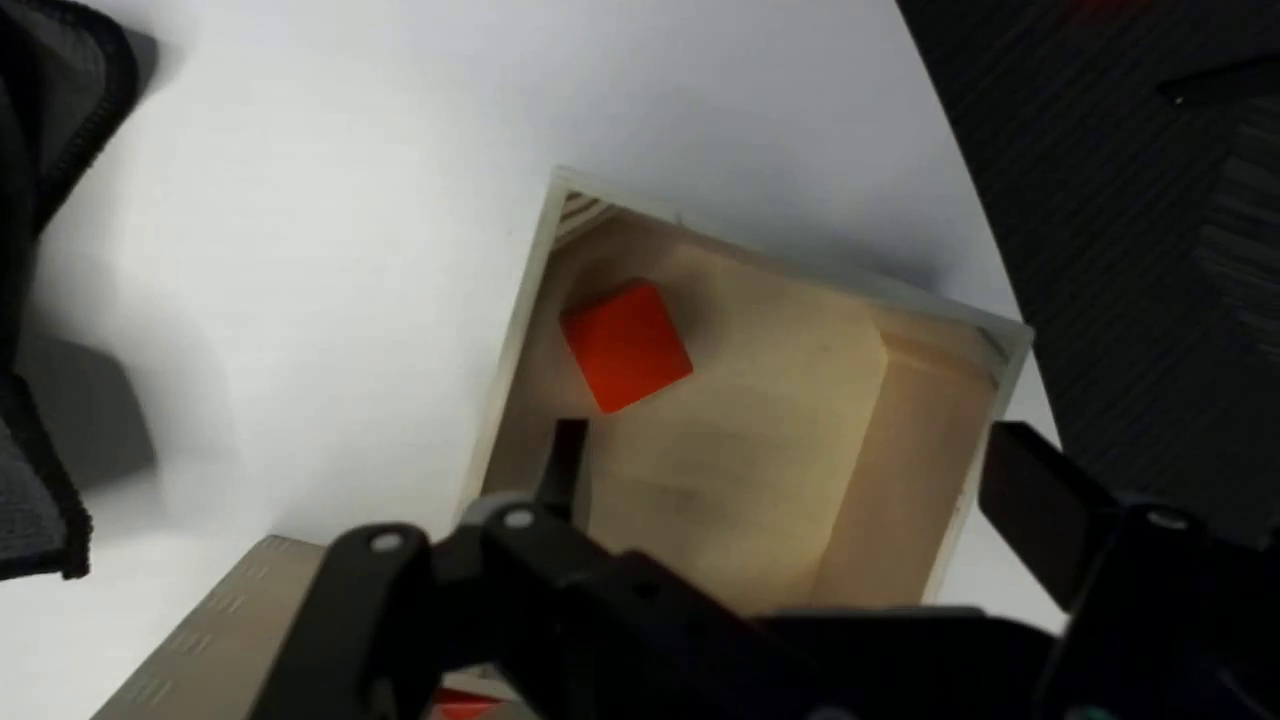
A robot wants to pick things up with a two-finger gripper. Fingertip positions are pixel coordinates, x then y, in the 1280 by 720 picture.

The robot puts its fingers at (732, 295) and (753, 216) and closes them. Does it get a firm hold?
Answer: Yes

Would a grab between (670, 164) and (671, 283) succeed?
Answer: Yes

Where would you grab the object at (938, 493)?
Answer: [[458, 355], [552, 381]]

